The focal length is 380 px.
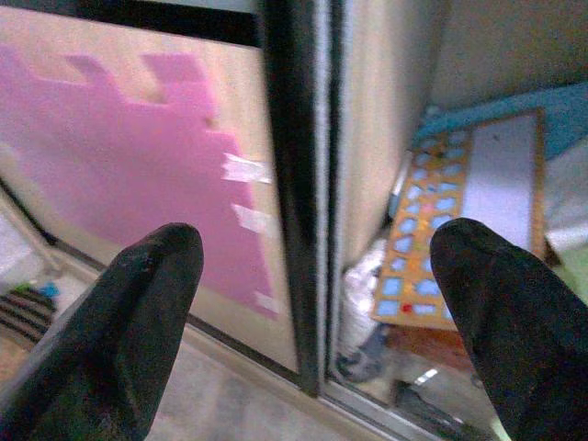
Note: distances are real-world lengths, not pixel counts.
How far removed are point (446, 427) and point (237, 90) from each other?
636 mm

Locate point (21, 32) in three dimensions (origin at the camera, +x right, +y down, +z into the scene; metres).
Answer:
(-0.270, -0.184, 0.367)

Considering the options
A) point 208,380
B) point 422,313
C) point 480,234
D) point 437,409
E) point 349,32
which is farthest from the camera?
point 208,380

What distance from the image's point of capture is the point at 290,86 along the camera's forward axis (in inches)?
10.09

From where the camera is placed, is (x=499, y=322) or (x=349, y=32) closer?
(x=499, y=322)

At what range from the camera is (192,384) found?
0.796 m

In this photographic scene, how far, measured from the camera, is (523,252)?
0.246ft

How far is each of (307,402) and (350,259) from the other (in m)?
0.330

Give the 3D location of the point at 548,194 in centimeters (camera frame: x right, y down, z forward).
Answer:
(34.4, -3.5, 50.9)

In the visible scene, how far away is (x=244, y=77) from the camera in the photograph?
10.51 inches

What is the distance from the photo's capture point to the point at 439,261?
9.7 centimetres

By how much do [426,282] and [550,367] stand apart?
1.603 ft

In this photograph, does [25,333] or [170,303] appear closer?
[170,303]

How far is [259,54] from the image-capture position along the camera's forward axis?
249mm

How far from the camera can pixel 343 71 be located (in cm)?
27.8

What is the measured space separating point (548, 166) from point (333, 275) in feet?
1.155

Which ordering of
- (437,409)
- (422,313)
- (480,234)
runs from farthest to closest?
(437,409), (422,313), (480,234)

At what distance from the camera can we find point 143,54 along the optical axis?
0.301 meters

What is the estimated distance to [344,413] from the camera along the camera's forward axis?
2.248 feet

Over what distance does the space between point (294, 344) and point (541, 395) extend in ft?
1.797

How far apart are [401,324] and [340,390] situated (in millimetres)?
266

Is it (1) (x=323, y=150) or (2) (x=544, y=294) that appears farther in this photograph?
(1) (x=323, y=150)

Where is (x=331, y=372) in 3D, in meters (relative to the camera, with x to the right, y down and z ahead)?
(0.064, 0.283, 0.693)
